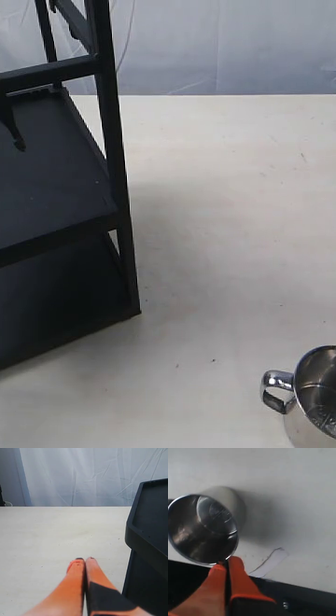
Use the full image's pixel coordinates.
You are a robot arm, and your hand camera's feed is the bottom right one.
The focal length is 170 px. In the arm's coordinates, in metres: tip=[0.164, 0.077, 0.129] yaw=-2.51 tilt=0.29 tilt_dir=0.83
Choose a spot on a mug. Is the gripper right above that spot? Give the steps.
Mug: pixel (202, 530)
Going straight down, the gripper lands at: (254, 511)
Gap right in the picture ~ -0.071 m
Gap up in the picture ~ -0.031 m
Picture right, in the arm's axes = (cos(yaw), sin(yaw)) = (cos(-2.51), sin(-2.51)) = (-0.807, -0.590)
Picture up, in the arm's axes = (-sin(yaw), cos(yaw)) = (0.590, -0.807)
Move = gap right * picture right + gap up * picture up = -0.071 * (-0.807, -0.590) + (-0.031) * (0.590, -0.807) = (0.039, 0.067) m
Goal = tip + move = (0.164, 0.077) + (0.039, 0.067) = (0.203, 0.144) m
Distance to move = sqrt(0.039**2 + 0.067**2) = 0.078 m
Lined up (within 0.02 m)? 0.078 >= 0.02, so no
